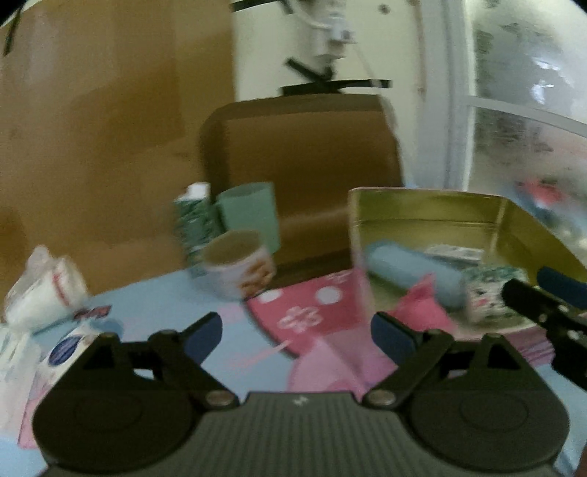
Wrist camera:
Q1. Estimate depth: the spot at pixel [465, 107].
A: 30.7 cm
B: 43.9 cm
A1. B

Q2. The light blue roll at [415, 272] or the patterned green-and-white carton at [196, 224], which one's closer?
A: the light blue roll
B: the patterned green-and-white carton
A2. A

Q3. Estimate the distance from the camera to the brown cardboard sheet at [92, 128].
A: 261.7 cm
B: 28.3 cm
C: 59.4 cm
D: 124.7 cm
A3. B

